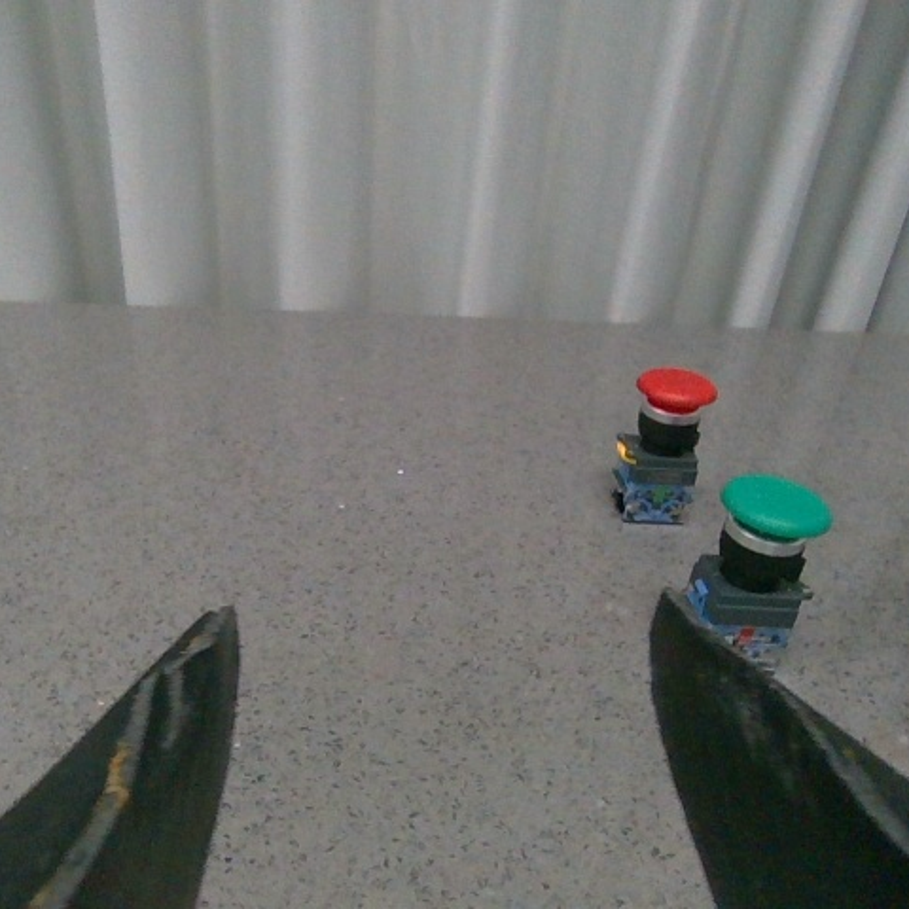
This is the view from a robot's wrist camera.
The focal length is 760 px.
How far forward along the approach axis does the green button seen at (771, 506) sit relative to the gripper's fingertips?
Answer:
Approximately 15.1 centimetres.
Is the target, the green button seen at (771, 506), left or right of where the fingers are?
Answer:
Right.
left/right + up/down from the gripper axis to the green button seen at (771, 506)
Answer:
Right: 14.0 centimetres and down: 8.0 centimetres.
